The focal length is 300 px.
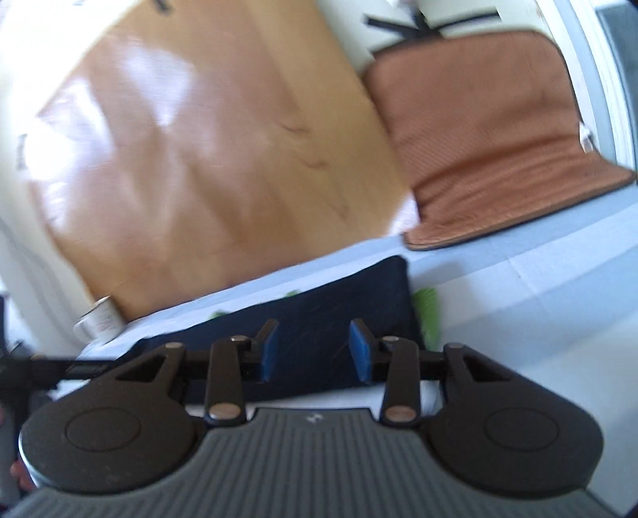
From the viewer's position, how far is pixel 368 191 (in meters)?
0.394

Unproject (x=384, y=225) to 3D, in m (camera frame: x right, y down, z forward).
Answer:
(0.094, -0.055, 0.416)

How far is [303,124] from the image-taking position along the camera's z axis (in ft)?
1.189

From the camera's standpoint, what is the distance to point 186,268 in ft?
1.689

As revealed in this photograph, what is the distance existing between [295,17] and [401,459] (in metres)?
0.446

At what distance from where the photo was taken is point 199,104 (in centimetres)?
36.6

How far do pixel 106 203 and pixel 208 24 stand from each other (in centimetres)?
39.2

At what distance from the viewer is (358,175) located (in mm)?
385

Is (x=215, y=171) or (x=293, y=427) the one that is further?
(x=215, y=171)

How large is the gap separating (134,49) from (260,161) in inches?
12.92

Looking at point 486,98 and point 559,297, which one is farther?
point 486,98

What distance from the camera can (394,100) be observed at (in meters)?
0.330

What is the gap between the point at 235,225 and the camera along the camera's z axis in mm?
459

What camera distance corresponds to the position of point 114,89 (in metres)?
0.356

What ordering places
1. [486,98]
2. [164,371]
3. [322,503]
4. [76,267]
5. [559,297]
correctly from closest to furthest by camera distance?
[322,503]
[164,371]
[559,297]
[486,98]
[76,267]

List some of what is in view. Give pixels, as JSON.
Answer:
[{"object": "green cloth", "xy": [428, 311]}, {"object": "navy cloth", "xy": [338, 307]}]

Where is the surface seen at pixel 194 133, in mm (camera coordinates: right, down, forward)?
(-194, -201, 390)

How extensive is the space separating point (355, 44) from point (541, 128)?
29.4cm
